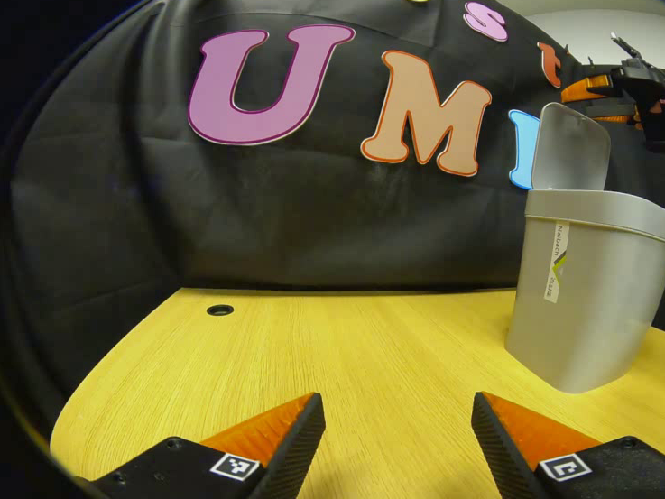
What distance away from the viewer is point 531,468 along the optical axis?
0.05 metres

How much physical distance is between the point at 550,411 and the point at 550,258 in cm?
21.4

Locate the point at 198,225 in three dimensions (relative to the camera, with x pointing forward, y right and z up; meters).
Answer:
(0.533, -0.268, 0.060)

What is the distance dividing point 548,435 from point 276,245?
1.805 feet

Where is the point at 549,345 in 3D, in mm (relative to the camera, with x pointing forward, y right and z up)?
(267, 268, -134)

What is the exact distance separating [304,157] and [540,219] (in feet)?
1.34

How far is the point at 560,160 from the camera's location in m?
0.33

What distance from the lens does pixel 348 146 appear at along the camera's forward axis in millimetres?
519

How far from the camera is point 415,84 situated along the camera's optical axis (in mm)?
502

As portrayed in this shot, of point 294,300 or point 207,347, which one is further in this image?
point 294,300

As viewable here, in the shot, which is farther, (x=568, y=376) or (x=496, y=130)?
(x=496, y=130)

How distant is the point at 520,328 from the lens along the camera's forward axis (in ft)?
1.09

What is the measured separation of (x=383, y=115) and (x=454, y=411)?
1.856ft

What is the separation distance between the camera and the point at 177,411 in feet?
0.73

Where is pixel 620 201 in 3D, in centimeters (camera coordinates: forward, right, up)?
(18.0, 28.3, 6.9)

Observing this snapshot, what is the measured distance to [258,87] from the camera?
1.465ft

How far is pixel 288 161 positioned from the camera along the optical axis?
51.2cm

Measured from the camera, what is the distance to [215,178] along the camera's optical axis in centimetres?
50.6

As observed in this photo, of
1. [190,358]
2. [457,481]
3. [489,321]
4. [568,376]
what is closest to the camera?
[457,481]

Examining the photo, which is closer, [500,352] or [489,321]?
[500,352]

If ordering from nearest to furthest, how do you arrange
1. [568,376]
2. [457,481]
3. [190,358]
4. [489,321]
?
[457,481] → [568,376] → [190,358] → [489,321]

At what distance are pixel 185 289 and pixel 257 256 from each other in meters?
0.22

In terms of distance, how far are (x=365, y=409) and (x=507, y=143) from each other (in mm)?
720
